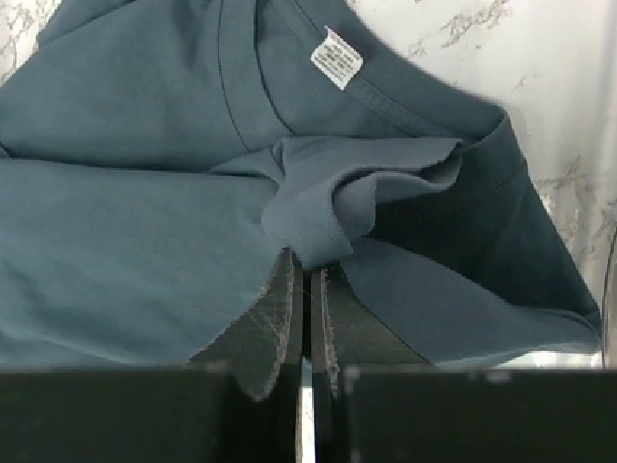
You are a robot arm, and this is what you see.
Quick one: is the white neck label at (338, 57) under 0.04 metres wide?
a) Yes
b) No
a)

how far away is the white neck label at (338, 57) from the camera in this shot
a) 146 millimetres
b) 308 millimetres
b)

